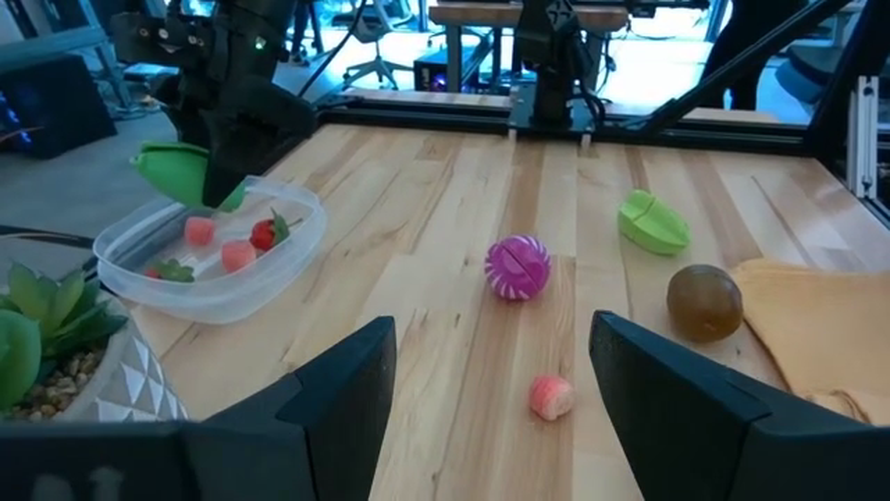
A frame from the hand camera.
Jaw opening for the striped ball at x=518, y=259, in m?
About 0.053 metres, judging by the image.
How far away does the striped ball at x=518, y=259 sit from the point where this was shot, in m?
Maybe 0.366 metres.
